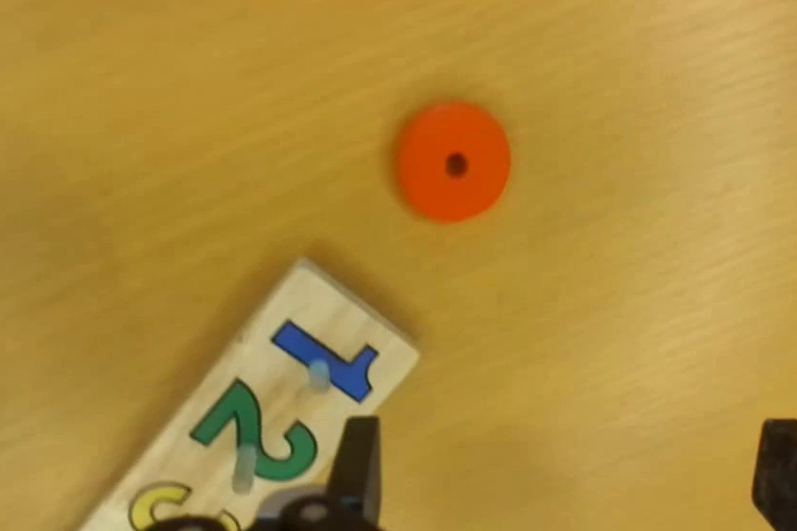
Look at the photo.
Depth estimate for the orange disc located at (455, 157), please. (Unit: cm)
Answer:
22.6 cm.
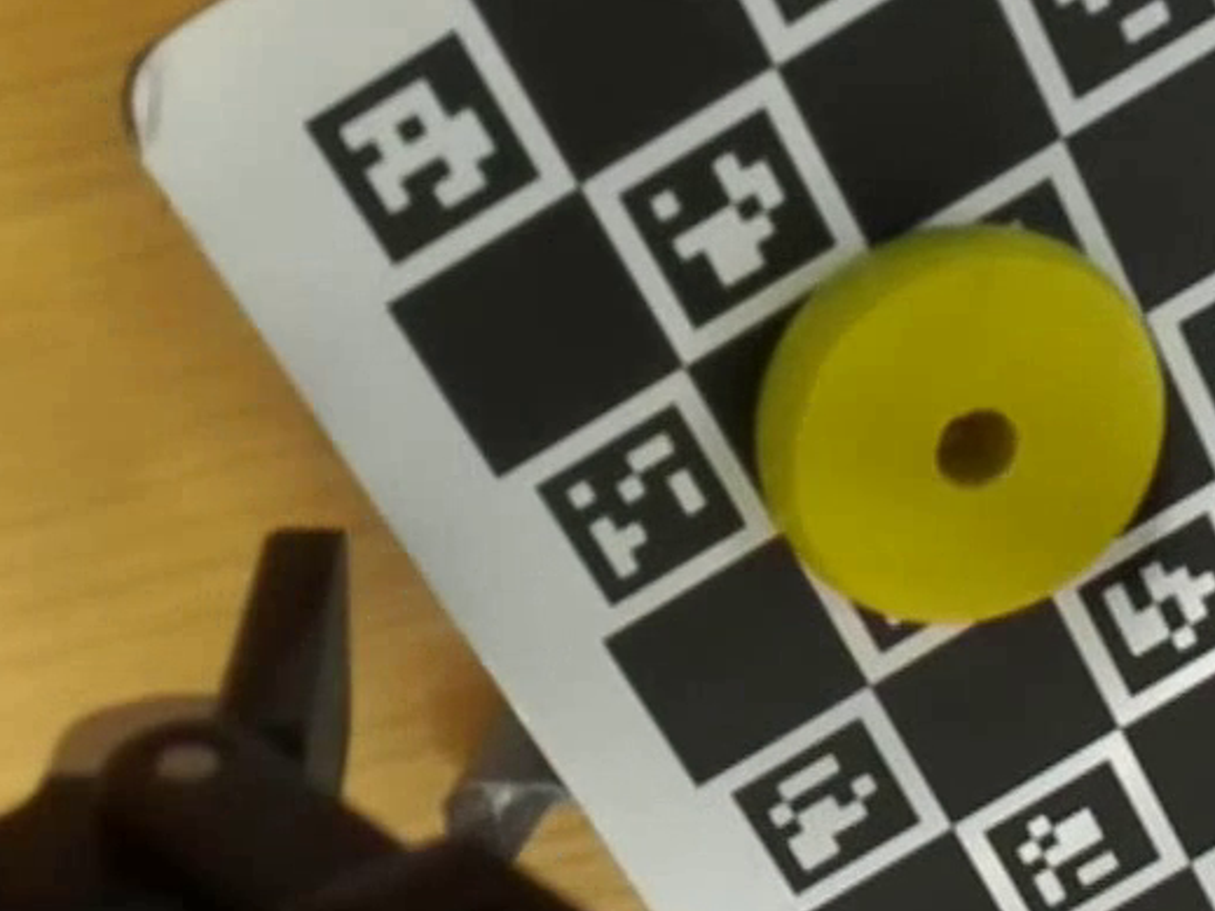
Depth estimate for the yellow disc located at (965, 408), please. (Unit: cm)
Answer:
15.2 cm.
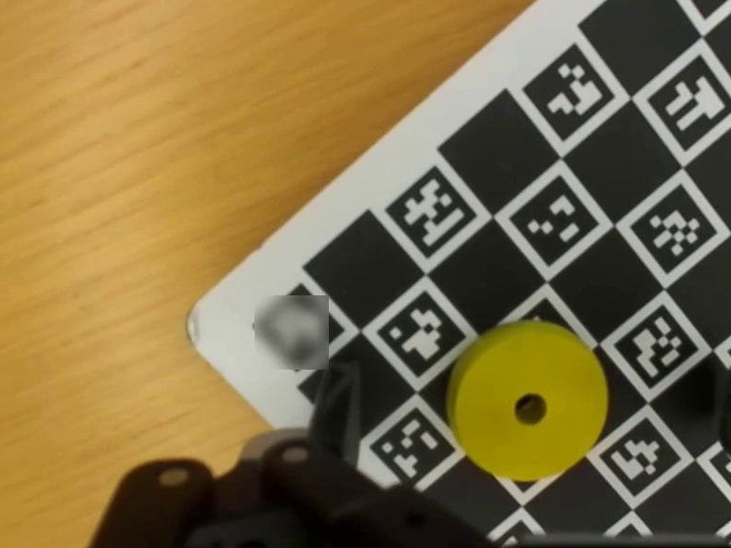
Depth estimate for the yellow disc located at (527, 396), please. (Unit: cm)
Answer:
15.9 cm.
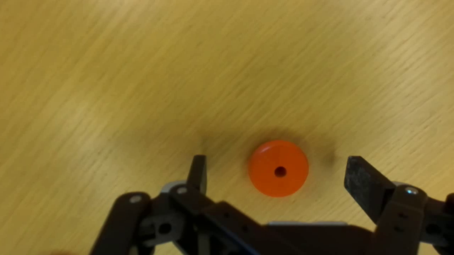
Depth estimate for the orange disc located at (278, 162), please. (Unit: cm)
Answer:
16.0 cm.
